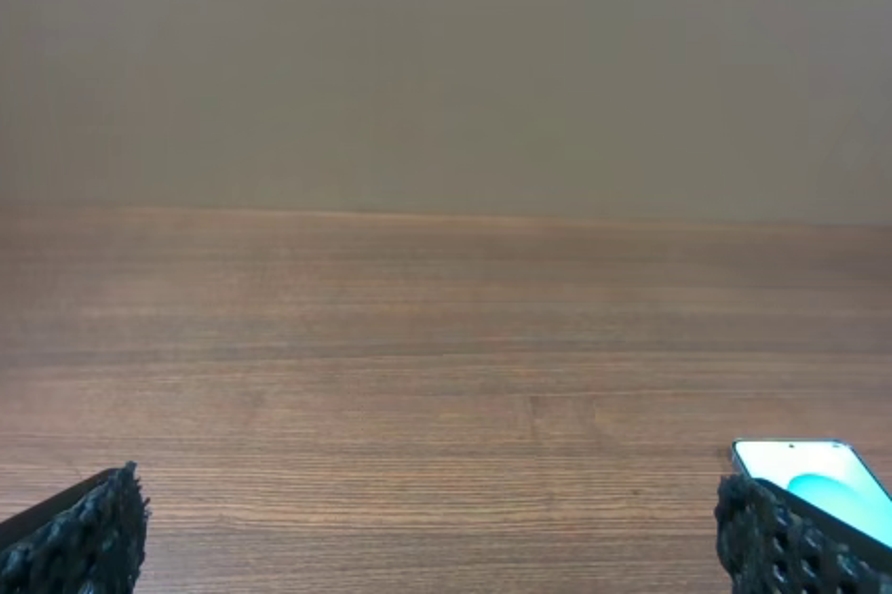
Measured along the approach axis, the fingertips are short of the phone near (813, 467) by 186 millimeters.
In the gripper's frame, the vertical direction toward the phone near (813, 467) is down.
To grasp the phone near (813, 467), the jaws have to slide right.
